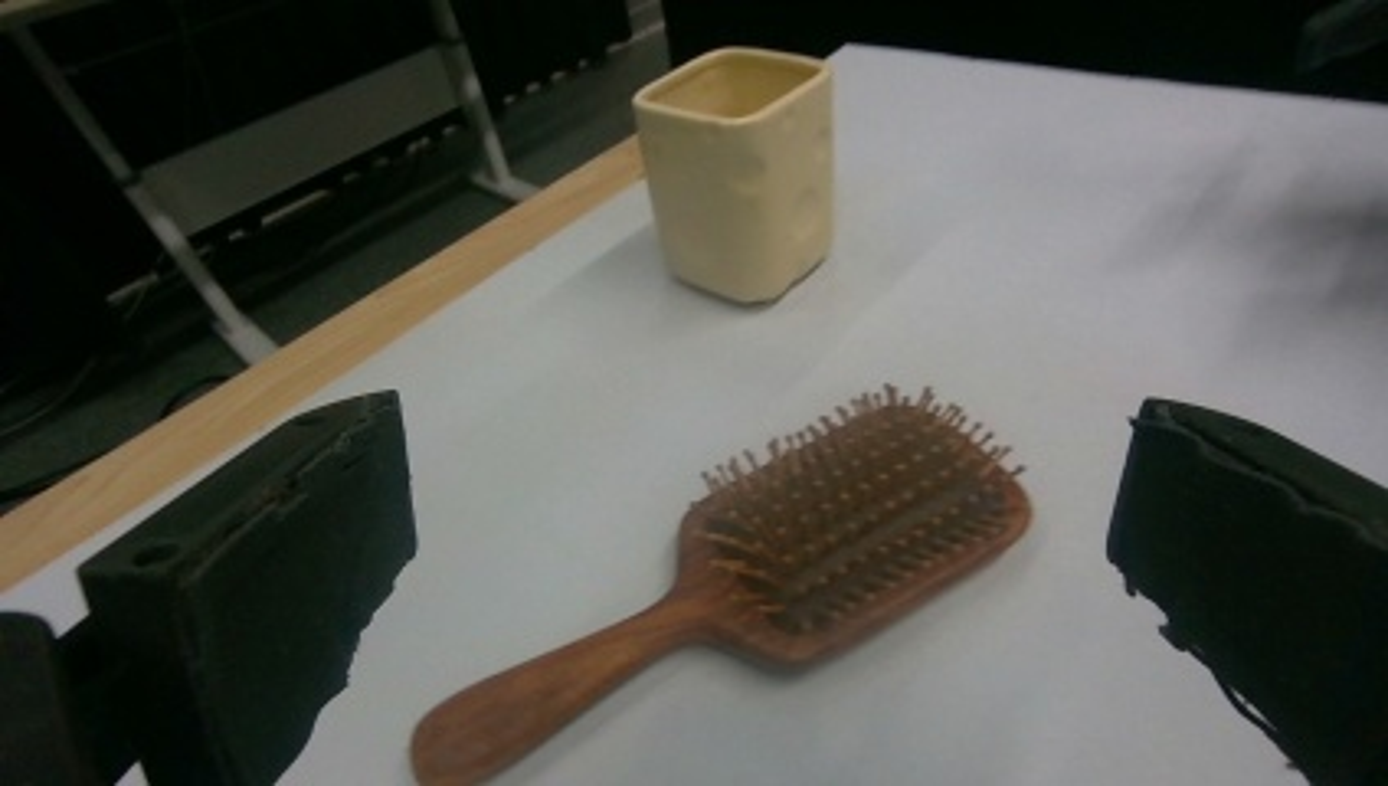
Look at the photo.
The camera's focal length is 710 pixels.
Whats the length of the cup
Options: 2 inches | 5 inches
Answer: 5 inches
How wide must the gripper open to fit around the cup?
Options: 4 inches | 6 inches
Answer: 4 inches
What's the distance from my viewpoint to the cup?
Options: 14 inches | 34 inches | 22 inches | 52 inches
Answer: 14 inches
